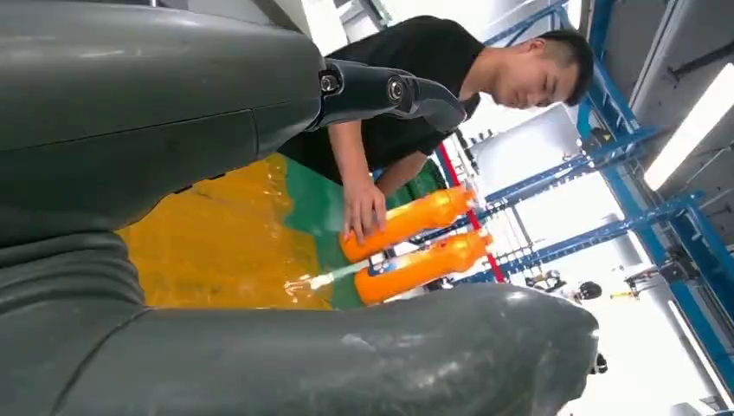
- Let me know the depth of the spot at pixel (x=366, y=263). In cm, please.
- Maybe 81.1 cm.
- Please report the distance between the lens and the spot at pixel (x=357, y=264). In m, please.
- I'd estimate 0.797 m.
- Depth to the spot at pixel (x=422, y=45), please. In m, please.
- 0.837 m.
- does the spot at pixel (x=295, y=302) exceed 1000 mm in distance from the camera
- no
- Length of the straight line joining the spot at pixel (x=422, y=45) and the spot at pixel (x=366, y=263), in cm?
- It comes to 50.6 cm.
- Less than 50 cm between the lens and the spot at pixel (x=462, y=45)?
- no
